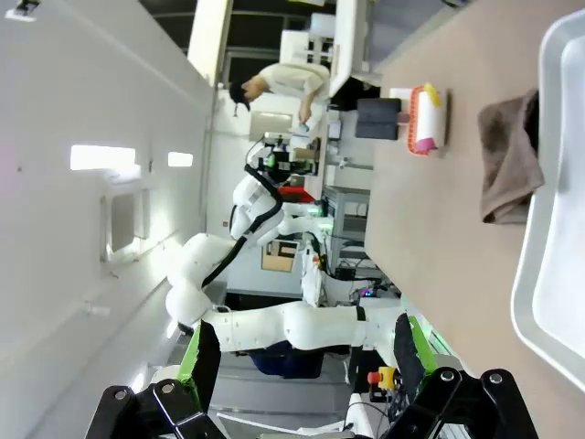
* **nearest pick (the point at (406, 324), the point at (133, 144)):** the point at (406, 324)
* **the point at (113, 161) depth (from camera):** 252 cm
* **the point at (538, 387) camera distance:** 27 cm
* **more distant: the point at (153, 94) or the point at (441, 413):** the point at (153, 94)
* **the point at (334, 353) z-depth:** 290 cm
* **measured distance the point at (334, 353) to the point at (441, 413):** 305 cm
